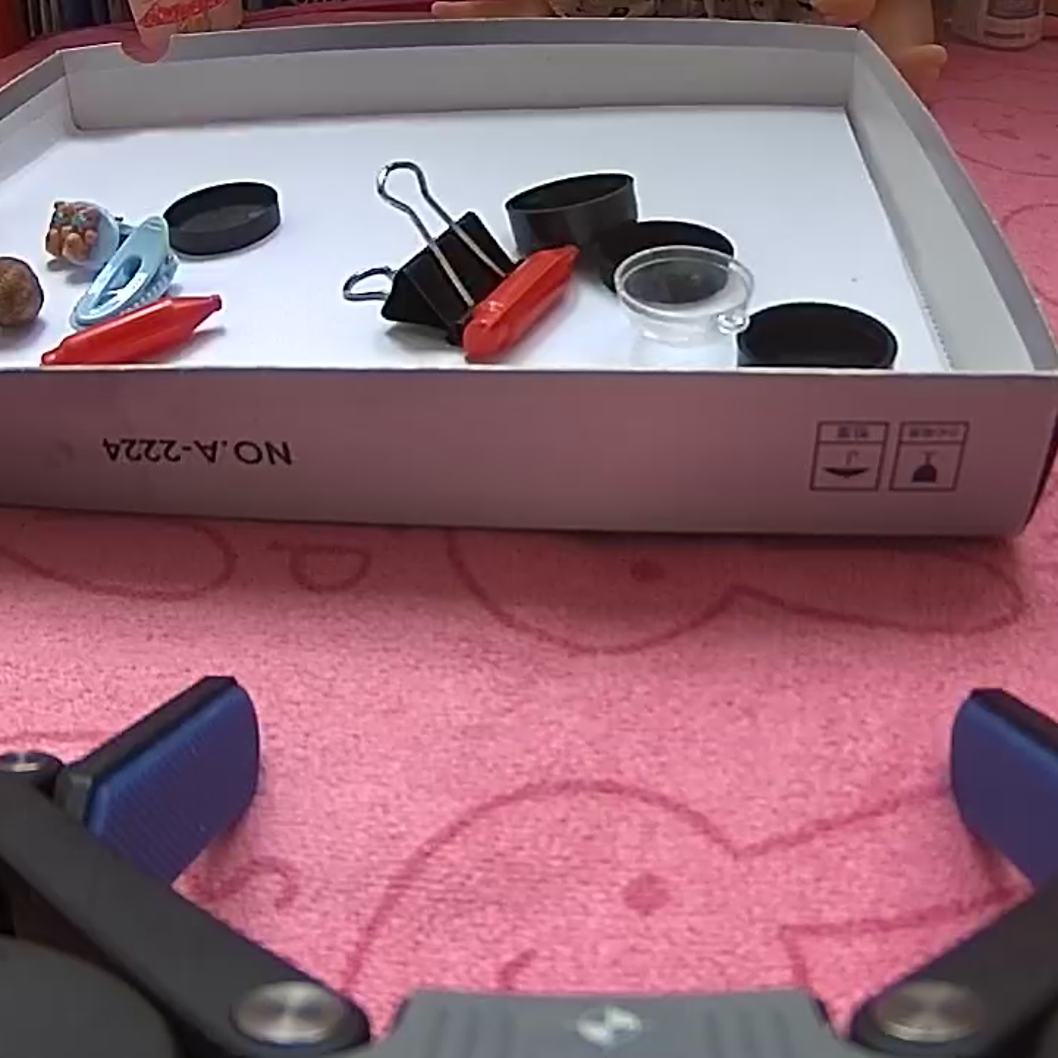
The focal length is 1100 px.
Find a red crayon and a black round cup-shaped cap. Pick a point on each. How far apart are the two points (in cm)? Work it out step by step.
Red crayon: at (141, 333), depth: about 23.9 cm
Black round cup-shaped cap: at (785, 333), depth: about 23.2 cm
Gap in the image plane: about 14.7 cm
Depth gap = 23.9 - 23.2 = 0.7 cm
Distance = sqrt(gap in the image plane^2 + depth gap^2) = sqrt(14.7^2 + 0.7^2) = 14.7 cm
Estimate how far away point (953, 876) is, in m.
0.142
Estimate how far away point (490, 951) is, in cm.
13.4
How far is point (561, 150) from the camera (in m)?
0.340
